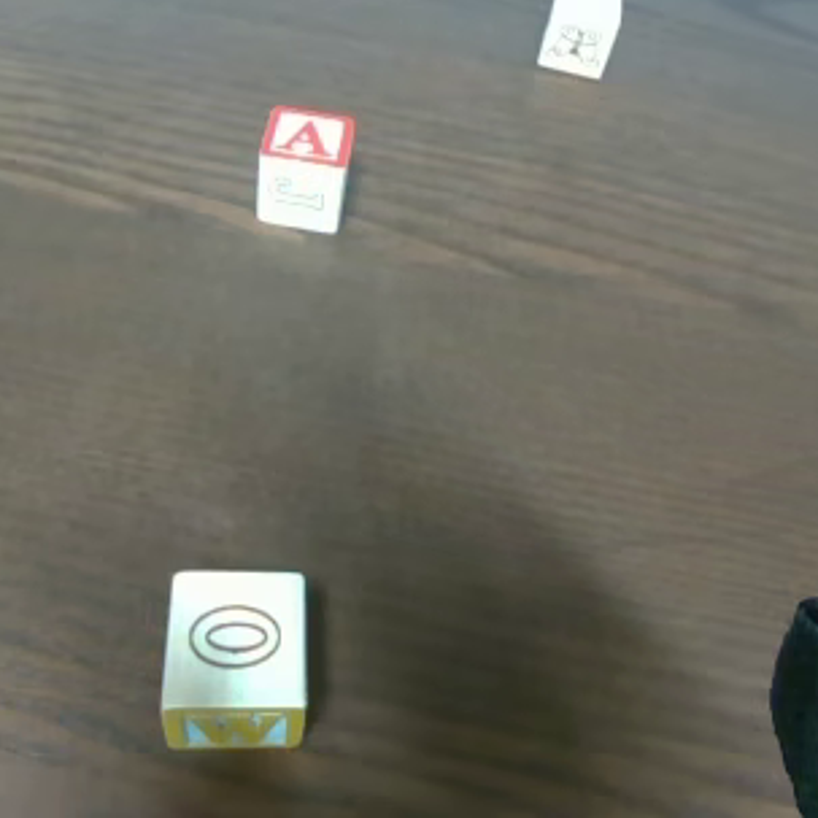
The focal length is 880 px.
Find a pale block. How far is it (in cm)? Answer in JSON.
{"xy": [581, 36], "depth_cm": 39.6}
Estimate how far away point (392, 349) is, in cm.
28.6
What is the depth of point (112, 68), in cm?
36.8
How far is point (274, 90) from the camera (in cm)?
37.2
